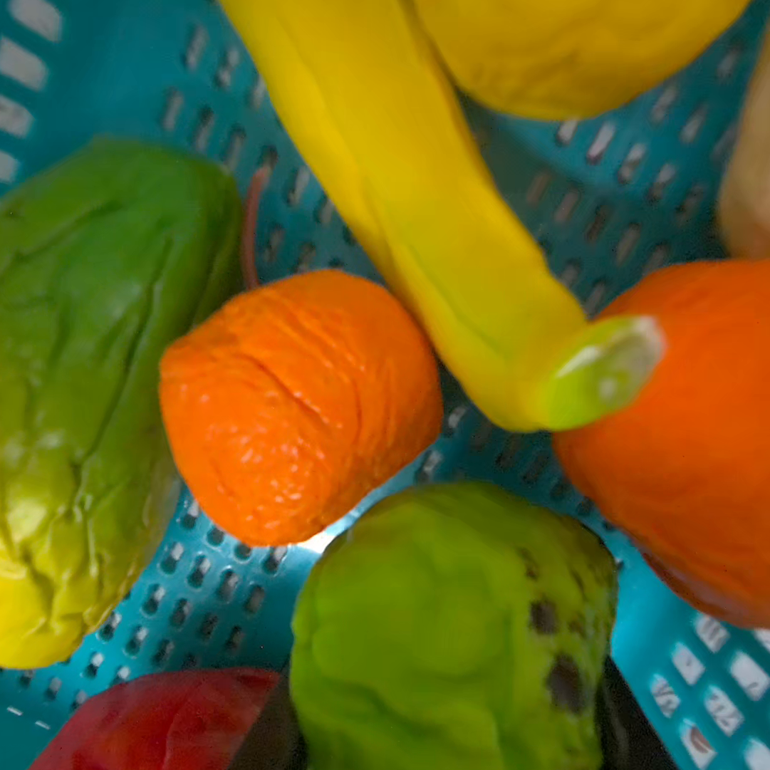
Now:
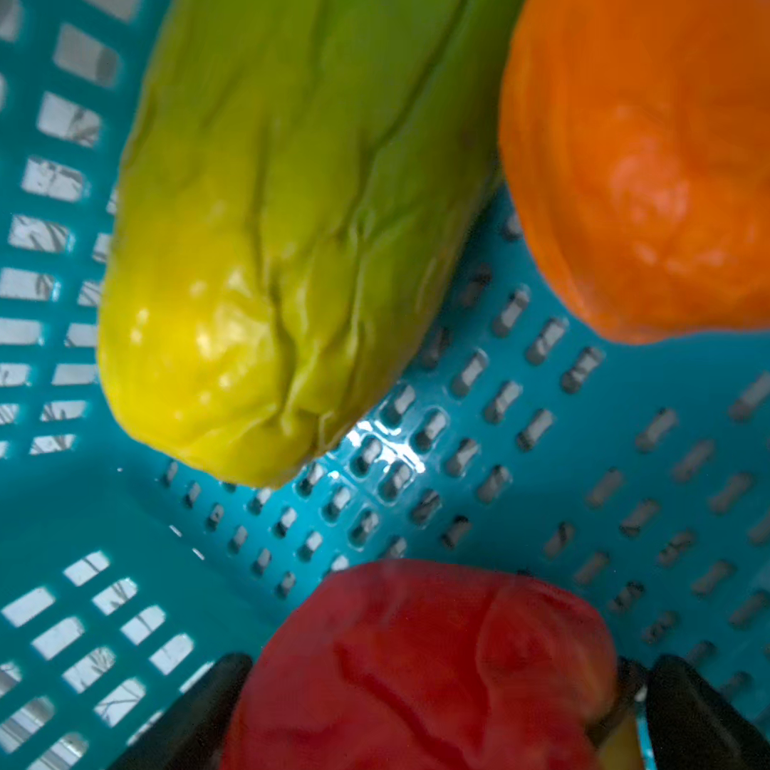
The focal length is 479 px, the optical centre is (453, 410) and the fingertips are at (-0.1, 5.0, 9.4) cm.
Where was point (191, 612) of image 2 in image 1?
[15, 764]
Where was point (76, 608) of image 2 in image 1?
out of view
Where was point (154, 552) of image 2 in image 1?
out of view
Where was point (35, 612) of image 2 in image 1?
out of view
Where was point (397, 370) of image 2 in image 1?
[146, 556]
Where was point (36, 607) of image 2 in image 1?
out of view
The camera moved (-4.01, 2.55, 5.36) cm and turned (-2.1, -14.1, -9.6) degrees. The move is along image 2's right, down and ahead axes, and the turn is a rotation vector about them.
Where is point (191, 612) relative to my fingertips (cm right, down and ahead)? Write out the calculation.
In image 1: (15, 764)
Lens distortion: small
Corrected for the turn = (15, 764) rotated by (2.1, 14.1, 9.6) degrees = (162, 627)
Parallax in x = 162 - 191 = -29 px
Pixels from centre = 162 - 453 = -291 px
Depth = (focal length * move right - pixels from centre * move ahead) / parallax = (479 * (-4.01) - (-291) * 5.36) / (-29) = (-1920.79 - (-1559.76)) / (-29) = -361.03 / (-29) = 12.4 cm
Right of the camera ≈ -6.8 cm
Down from the camera ≈ 4.9 cm
Offset = (right, down, depth) - fingertips = (-6.8, 4.9, 12.4) - (-0.1, 5.0, 9.4) = (-6.7, -0.1, 3.0) cm
Between the fingers? no
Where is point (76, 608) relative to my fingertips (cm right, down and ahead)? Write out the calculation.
In image 1: out of view, so can't triangulate
Estimated depth ≈ 11.8 cm
Right of the camera ≈ -9.3 cm
Down from the camera ≈ 4.6 cm
Offset = (right, down, depth) - fingertips = (-9.3, 4.6, 11.8) - (-0.1, 5.0, 9.4) = (-9.2, -0.4, 2.4) cm
Between the fingers? no
